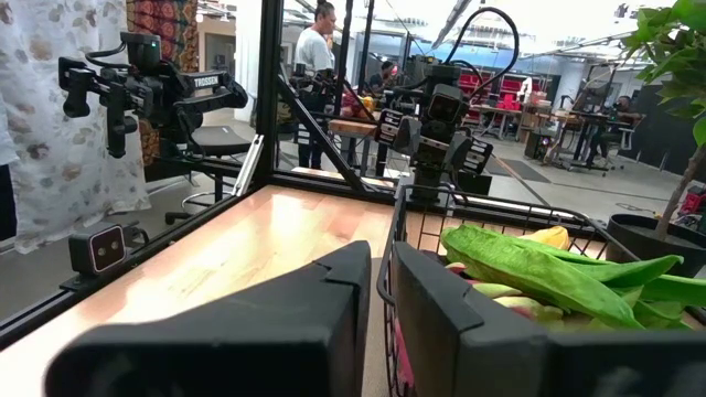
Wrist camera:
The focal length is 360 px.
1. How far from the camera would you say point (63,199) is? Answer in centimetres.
190.3 centimetres.
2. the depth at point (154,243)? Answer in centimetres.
The depth is 53.1 centimetres.
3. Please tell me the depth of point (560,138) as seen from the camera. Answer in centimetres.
It's about 455.2 centimetres away.
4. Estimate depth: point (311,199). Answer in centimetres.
I'd say 84.0 centimetres.
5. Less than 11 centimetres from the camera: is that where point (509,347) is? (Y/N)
Y
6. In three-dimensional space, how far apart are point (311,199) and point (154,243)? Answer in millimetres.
Estimated: 373 millimetres.
